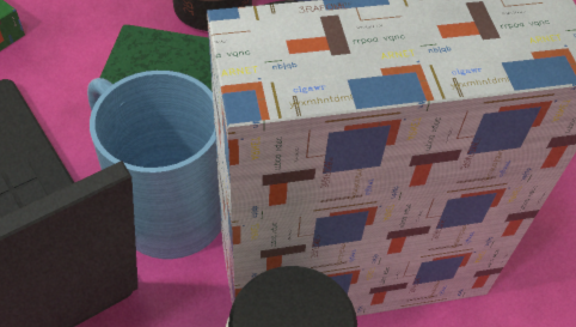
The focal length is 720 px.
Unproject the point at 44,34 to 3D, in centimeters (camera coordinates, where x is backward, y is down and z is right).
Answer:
(-58.6, -10.4, -19.6)

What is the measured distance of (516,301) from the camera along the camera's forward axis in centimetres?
46.5

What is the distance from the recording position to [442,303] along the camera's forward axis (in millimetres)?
462

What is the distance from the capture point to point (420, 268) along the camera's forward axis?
41.3 centimetres

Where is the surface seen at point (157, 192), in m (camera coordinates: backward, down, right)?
(-0.407, 0.016, -0.074)

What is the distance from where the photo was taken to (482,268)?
1.413 feet

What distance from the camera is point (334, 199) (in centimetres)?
33.2

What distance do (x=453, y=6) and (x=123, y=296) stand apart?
0.266m

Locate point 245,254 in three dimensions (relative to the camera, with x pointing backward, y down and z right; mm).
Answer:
(-359, 46, -21)

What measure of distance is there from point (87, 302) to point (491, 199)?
9.11 inches

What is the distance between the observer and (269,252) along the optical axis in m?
0.362

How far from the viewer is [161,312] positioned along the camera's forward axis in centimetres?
45.1

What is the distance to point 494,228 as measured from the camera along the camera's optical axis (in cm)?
38.8

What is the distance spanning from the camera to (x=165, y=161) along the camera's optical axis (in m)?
0.504
